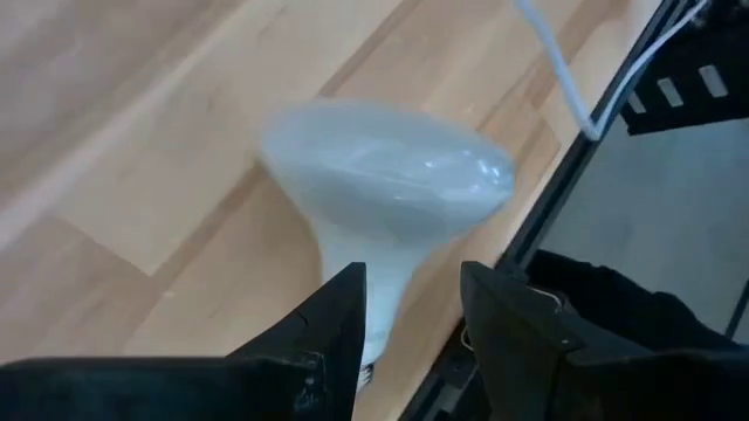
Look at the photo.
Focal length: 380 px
The frosted white lightbulb near (386, 186) lies at roughly 0.18 m from the camera.
